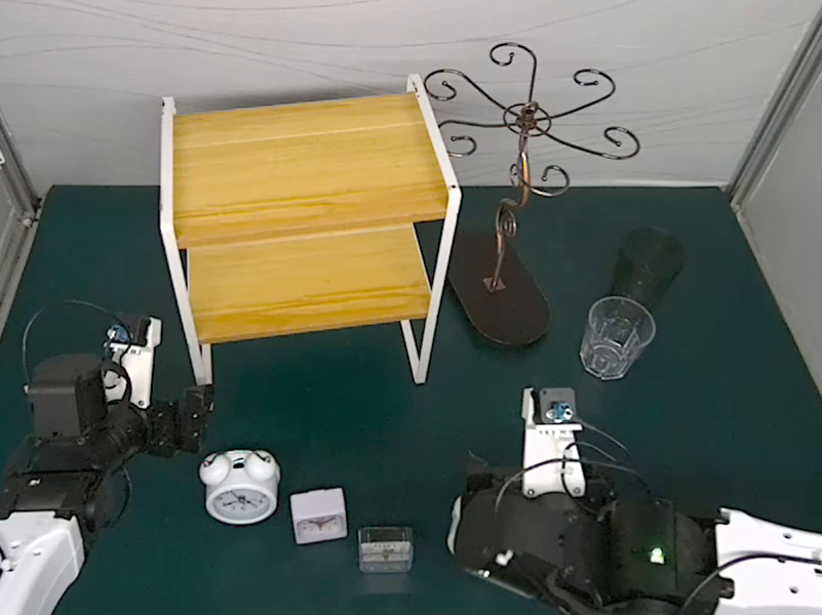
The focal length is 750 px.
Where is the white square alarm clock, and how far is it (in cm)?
(320, 515), 84.0 cm
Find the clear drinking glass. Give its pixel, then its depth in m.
(619, 327), 1.020 m
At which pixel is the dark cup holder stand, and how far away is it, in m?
(506, 288), 1.096 m
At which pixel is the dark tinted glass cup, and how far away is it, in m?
(648, 261), 0.984 m
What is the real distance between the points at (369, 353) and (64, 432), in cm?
48.3
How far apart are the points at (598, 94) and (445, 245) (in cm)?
28.2
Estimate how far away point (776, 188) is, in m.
1.21
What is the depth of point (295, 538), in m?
0.86
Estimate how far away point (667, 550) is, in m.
0.49
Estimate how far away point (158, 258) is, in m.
0.74
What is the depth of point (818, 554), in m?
0.46
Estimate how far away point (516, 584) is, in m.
0.53
